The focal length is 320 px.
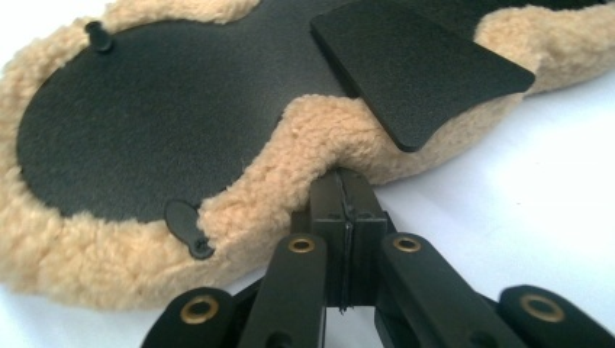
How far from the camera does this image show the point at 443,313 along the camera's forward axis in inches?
1.97

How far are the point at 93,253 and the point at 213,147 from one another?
4.8 cm

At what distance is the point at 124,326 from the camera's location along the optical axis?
84mm

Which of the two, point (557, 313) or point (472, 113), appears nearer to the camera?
point (557, 313)

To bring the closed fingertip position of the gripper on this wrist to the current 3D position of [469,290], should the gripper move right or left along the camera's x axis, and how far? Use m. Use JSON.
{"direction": "right", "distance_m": 0.020}

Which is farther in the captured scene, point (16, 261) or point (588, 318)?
point (16, 261)

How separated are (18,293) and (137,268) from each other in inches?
1.41

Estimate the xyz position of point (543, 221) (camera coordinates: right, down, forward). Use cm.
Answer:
(8.4, 1.7, 11.2)

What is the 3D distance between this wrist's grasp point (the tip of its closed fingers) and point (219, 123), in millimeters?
49

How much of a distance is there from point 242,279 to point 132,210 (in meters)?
0.040

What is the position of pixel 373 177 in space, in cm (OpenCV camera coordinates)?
(2.1, 0.1, 9.9)

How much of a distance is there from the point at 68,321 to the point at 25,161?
61 mm

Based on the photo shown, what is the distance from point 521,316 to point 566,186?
0.092m

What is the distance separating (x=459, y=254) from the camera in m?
0.107

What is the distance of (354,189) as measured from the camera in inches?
3.42

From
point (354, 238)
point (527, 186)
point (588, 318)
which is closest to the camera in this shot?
point (588, 318)

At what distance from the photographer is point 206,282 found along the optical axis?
8.7cm

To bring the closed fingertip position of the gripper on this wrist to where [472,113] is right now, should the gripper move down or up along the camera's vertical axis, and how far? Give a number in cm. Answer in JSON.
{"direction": "up", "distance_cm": 2.5}

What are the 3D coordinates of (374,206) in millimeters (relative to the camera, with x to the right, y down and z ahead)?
(17, 8, 79)

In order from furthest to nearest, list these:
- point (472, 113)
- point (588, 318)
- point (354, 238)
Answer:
point (472, 113) > point (354, 238) > point (588, 318)

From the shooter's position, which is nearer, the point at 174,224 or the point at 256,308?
the point at 256,308

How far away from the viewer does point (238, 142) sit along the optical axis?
11.1 cm

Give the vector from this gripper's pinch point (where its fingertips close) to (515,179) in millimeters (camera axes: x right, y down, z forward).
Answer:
(71, -4, 7)

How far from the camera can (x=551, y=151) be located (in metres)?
0.125

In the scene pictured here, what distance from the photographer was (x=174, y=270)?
0.085m

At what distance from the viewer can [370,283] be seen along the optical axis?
0.077m

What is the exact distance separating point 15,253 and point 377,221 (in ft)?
0.329
